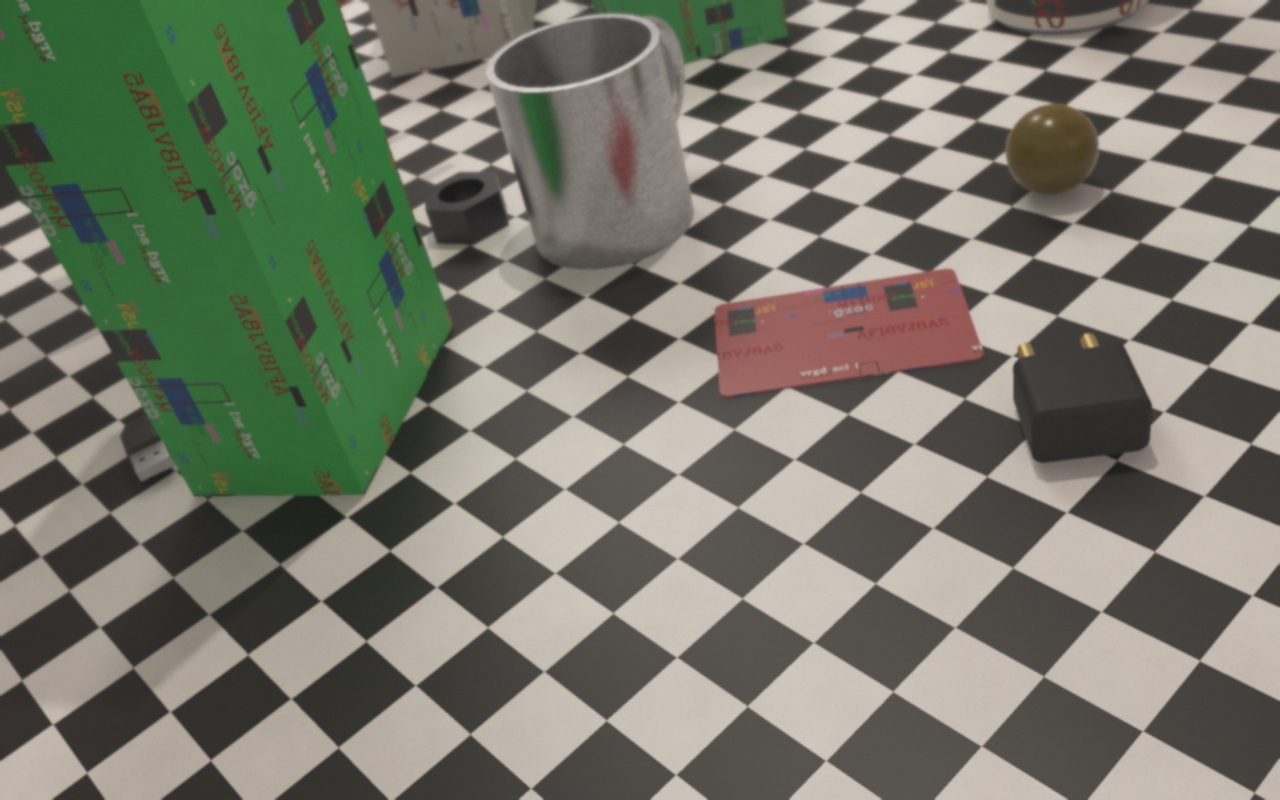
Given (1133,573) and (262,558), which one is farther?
(262,558)

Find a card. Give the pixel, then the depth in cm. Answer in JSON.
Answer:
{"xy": [844, 333], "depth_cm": 42.2}

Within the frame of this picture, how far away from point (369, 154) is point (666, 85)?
0.12 metres

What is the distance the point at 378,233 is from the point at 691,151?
0.591 ft

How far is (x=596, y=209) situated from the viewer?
471 mm

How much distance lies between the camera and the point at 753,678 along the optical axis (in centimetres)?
31.7

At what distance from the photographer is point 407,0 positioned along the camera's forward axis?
66.4 cm

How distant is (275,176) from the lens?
0.36 metres

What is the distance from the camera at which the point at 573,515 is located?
37.8cm

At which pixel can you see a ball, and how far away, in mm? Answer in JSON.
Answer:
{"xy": [1052, 149], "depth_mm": 443}

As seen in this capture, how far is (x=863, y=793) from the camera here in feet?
0.93

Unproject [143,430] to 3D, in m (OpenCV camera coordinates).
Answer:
(-0.178, 0.011, 0.445)

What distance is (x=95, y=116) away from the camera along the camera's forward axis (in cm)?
32.9

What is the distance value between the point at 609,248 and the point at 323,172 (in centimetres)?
12.9

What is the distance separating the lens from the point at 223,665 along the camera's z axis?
1.174 ft

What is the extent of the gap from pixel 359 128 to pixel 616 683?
0.20 m

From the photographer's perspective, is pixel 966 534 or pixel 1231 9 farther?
pixel 1231 9

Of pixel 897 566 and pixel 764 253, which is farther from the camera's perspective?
pixel 764 253

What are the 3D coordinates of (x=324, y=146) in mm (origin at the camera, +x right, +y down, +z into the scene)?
(-99, -79, 387)
